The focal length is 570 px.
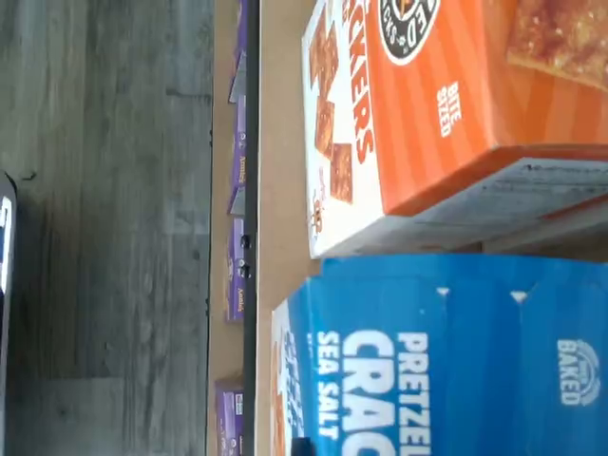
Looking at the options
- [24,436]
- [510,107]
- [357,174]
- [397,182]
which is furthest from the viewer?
[24,436]

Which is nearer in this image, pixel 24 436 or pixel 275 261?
pixel 275 261

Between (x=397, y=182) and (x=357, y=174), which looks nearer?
(x=397, y=182)

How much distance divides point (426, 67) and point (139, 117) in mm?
970

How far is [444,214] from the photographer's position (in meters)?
0.213

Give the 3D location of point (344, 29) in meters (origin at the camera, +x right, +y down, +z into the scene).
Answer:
(0.014, -0.092, 0.255)

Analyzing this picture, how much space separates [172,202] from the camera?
1.045 metres

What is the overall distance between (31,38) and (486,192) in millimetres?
1086

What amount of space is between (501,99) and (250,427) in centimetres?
26.4

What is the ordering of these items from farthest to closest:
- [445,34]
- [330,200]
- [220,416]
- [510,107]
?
[220,416]
[330,200]
[445,34]
[510,107]

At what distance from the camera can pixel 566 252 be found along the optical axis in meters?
0.352

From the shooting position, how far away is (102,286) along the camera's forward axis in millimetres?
993

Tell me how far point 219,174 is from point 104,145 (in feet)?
0.725

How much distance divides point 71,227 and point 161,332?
0.781ft

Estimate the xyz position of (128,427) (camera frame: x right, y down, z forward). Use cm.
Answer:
(-30.6, 31.4, 96.2)

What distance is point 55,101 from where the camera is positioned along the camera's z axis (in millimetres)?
1032

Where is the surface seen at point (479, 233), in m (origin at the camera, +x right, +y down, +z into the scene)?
(0.075, -0.002, 0.256)

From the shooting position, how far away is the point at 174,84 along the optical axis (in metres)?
1.085

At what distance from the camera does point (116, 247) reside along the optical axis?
1.010 m

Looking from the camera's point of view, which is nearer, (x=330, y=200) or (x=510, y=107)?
(x=510, y=107)

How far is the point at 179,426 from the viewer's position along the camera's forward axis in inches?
38.50

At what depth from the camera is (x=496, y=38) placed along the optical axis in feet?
0.465
